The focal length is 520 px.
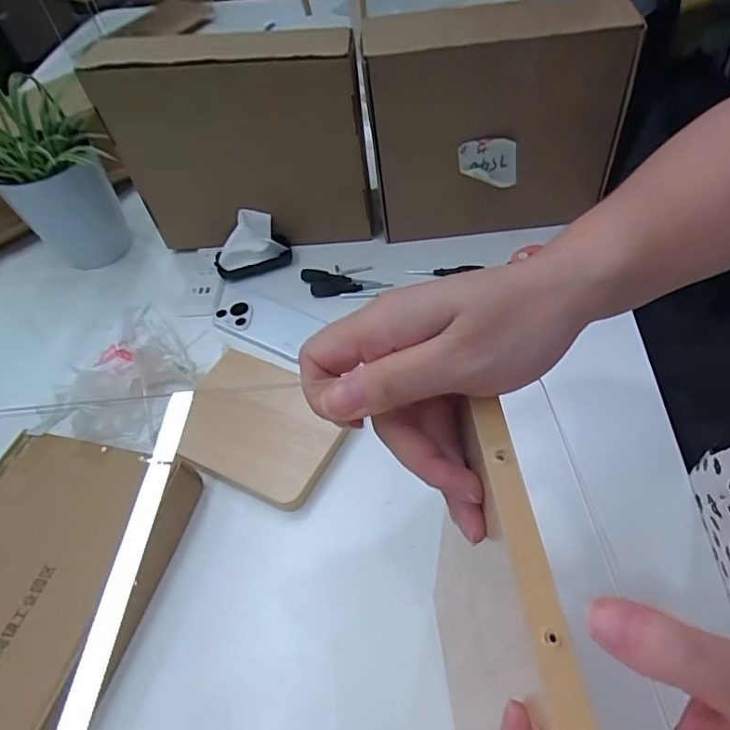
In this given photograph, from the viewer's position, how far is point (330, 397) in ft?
0.65

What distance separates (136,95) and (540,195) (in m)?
0.57

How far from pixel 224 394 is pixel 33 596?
26.5 centimetres

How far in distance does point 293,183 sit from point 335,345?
890 millimetres

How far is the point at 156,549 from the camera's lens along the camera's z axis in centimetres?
50.5

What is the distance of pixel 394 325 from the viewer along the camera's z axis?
0.639 ft

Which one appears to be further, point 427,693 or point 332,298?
point 332,298

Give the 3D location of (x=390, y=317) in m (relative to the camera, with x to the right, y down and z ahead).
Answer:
(0.010, -0.017, 0.195)

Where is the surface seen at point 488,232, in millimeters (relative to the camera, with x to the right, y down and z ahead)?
(195, -207, 823)

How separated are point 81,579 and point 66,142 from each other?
59.8 centimetres

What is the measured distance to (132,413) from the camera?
628 mm

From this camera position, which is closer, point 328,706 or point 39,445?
point 328,706

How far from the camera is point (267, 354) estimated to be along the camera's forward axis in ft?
2.27

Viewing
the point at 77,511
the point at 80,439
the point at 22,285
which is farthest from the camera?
the point at 22,285

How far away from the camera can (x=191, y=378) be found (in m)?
0.69

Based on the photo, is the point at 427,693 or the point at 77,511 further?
the point at 77,511

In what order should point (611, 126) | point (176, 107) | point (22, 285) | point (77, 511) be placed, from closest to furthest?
point (77, 511), point (611, 126), point (176, 107), point (22, 285)

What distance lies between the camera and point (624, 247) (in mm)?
210

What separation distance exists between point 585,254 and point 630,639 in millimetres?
143

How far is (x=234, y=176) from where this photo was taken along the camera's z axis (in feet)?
3.25

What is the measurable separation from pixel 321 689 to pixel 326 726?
0.091ft

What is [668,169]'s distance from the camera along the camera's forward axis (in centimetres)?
25.8

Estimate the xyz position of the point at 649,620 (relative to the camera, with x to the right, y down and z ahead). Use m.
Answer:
(0.082, 0.074, 0.141)
